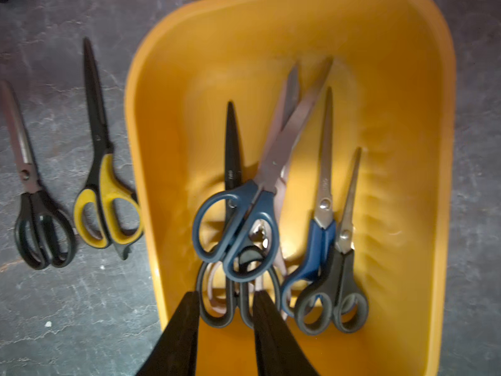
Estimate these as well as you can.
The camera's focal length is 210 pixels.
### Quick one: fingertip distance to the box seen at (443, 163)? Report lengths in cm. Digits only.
12.4

